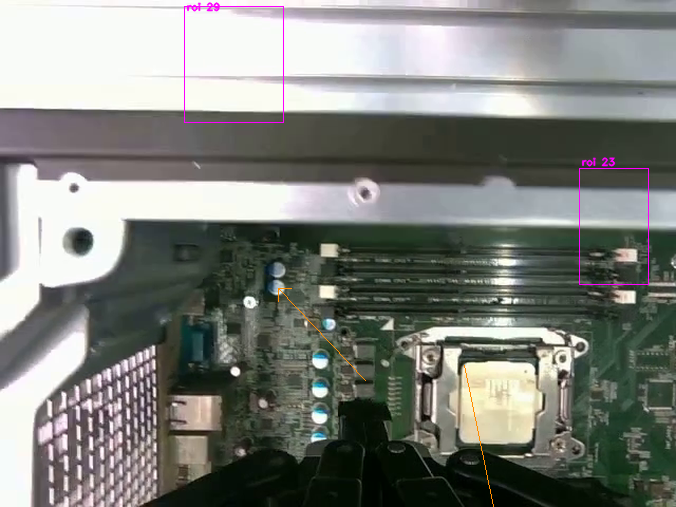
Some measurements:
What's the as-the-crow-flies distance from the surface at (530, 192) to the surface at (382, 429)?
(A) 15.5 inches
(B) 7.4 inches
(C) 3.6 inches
C
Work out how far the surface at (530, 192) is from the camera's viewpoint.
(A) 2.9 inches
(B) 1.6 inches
A
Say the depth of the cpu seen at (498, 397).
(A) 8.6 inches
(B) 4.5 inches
A
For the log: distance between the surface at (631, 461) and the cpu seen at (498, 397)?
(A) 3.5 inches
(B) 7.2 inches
A
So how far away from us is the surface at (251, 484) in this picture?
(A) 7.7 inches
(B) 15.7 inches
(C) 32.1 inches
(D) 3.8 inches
D
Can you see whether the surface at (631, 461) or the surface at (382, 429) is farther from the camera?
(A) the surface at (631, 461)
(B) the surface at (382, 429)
A
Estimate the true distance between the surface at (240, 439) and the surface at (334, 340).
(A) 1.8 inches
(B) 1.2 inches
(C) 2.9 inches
C
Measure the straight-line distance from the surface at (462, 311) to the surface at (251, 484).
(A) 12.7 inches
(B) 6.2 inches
B
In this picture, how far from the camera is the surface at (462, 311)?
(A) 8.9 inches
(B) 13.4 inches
A
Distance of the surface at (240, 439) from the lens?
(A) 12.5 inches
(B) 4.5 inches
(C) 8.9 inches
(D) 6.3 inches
C
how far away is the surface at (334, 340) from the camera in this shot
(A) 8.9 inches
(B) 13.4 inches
A
